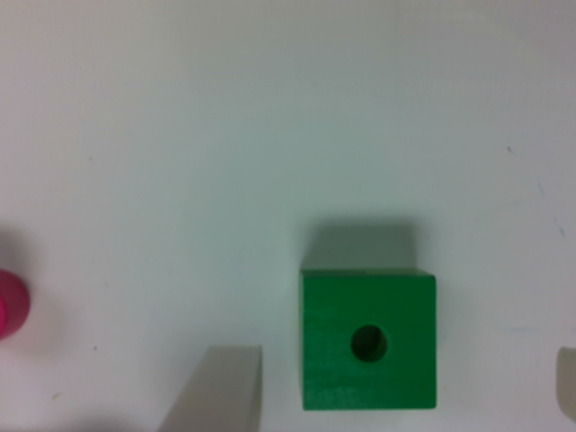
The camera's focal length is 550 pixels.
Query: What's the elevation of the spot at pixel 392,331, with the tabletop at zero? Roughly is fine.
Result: 1 in
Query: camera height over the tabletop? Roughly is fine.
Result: 11 in
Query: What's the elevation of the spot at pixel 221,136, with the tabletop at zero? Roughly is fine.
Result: 0 in
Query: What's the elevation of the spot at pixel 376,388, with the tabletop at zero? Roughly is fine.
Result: 1 in
